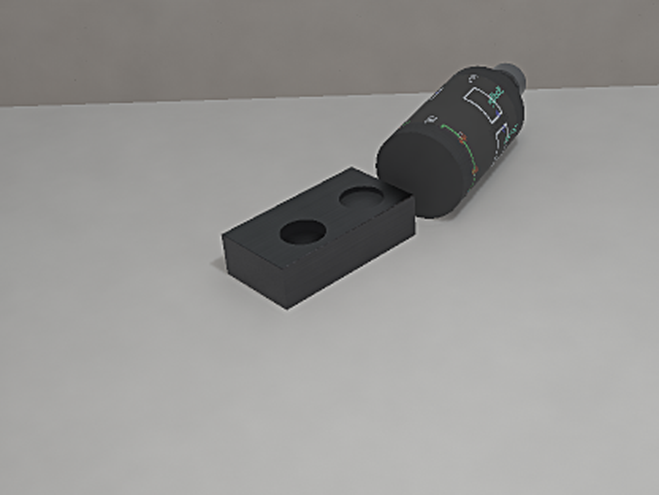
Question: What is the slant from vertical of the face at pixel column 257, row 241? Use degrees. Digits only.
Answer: 89

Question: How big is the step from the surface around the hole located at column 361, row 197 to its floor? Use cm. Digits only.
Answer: 0.4

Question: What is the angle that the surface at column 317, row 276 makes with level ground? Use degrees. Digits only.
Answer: 90

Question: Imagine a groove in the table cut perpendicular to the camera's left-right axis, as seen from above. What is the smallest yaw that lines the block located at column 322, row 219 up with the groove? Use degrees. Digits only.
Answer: 51

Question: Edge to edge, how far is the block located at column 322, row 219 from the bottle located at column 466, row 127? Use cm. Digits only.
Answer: 0.7

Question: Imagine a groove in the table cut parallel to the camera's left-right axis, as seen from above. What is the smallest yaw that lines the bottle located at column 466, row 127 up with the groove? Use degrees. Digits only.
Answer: 61

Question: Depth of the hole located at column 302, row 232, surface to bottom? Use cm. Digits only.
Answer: 0.9

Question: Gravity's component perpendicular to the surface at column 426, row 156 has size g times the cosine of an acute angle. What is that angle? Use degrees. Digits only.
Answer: 90

